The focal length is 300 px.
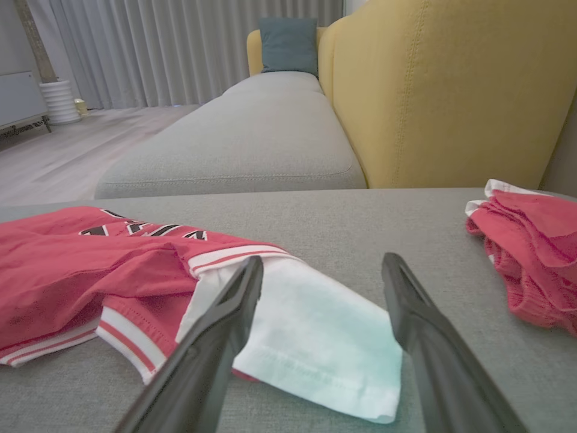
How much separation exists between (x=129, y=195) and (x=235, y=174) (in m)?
0.210

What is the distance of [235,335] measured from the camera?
0.082 meters

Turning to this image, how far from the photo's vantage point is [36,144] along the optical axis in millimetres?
2456

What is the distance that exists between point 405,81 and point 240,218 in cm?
34.4

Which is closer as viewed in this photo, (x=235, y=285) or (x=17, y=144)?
(x=235, y=285)

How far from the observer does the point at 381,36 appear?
0.528 m

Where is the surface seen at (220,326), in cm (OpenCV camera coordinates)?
(-1.8, 2.9, 7.9)

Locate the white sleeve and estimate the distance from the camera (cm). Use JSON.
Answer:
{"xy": [318, 337], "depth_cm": 16.7}

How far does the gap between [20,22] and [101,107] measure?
95.3 centimetres

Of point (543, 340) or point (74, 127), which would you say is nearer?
point (543, 340)

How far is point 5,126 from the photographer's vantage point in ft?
7.807

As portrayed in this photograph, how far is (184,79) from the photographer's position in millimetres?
3472

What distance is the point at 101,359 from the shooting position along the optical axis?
0.187 m

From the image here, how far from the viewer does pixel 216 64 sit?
3391 mm

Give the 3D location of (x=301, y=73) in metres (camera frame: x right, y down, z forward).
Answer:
(0.110, -1.156, 2.487)

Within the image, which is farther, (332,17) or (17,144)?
(332,17)

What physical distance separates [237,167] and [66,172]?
163.0 centimetres

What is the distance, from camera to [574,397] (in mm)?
136
